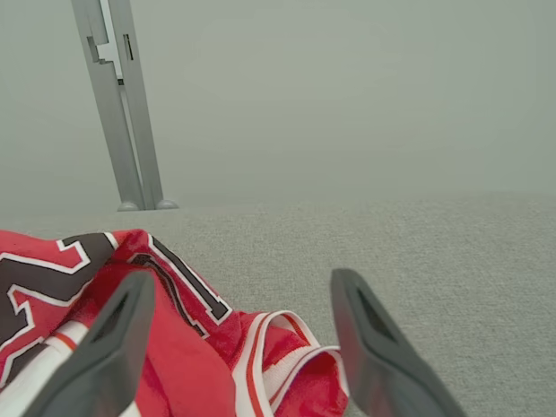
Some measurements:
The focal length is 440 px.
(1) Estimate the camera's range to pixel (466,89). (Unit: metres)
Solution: 0.695 m.
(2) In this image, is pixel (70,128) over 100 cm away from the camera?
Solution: No.
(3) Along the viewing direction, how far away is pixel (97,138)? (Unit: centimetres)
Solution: 69.3 cm.
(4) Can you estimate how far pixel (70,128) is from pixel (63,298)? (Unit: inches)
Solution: 22.2 in.
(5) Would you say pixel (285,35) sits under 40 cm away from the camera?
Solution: No.
